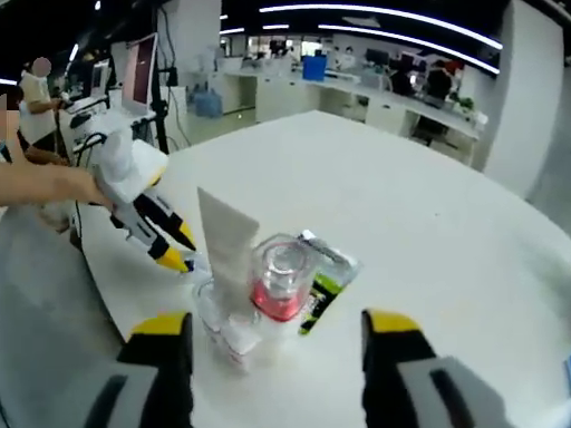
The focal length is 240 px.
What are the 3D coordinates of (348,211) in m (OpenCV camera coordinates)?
(0.127, -0.005, 0.460)

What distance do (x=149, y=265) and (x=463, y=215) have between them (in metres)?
0.70

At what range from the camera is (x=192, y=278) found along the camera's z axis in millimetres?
307

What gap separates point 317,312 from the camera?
11.03 inches

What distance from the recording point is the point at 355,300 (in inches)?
11.79

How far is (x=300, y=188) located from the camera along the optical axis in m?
0.52

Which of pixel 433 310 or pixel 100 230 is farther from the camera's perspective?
pixel 100 230

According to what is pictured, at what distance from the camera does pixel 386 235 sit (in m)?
0.41

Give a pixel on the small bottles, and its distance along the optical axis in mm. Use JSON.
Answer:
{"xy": [221, 320], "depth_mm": 162}

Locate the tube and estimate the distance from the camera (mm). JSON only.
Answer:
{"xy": [223, 235], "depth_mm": 158}

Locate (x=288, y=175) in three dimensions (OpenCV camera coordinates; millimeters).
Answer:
(7, -93, 561)

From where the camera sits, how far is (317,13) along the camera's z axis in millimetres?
3939

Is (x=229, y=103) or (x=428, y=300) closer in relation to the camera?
(x=428, y=300)

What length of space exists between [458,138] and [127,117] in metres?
3.45

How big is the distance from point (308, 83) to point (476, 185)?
226.7cm

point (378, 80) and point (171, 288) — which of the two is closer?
point (171, 288)

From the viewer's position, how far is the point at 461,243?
1.310 ft

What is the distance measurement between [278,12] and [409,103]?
4354 mm

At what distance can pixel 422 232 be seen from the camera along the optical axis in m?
0.42
